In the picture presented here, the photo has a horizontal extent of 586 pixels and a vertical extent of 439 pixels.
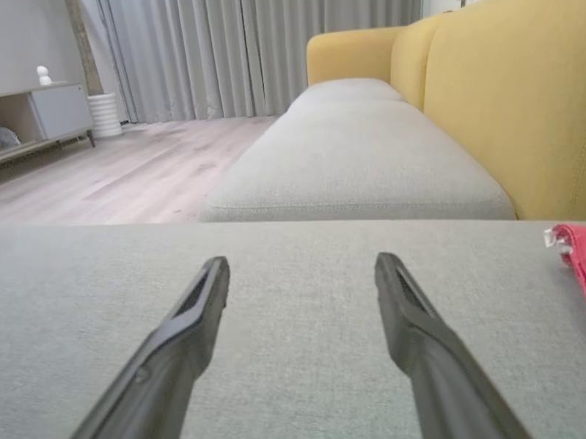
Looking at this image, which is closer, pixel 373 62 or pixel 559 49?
pixel 559 49

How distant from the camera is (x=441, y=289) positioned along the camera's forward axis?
0.291 metres

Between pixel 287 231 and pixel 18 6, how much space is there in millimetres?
3390

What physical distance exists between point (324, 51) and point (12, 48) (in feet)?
7.378

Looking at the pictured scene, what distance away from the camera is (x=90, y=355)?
0.839 ft

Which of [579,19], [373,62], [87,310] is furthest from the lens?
[373,62]

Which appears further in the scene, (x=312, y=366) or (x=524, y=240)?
(x=524, y=240)

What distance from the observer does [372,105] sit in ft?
4.449

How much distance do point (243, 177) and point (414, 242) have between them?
421 millimetres

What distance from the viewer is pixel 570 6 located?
20.40 inches

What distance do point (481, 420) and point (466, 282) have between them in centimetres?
26.6

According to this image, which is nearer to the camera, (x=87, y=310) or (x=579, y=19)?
(x=87, y=310)

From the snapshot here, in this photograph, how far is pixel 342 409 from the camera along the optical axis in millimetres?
200

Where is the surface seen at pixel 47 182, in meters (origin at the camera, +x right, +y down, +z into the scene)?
(-1.430, -0.213, 2.114)

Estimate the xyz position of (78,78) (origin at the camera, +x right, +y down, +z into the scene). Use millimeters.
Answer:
(-1897, -1249, 3245)

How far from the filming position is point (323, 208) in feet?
2.010

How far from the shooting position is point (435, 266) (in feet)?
1.063

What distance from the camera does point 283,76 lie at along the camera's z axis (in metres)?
3.587

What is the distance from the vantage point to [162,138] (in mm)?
3065

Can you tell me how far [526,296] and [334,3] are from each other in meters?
3.618

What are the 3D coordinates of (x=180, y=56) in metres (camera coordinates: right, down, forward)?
(-1.109, -1.596, 3.637)

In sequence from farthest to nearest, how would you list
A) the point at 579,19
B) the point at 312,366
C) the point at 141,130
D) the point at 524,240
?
the point at 141,130 > the point at 579,19 > the point at 524,240 > the point at 312,366

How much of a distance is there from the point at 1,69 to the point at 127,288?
10.170 feet
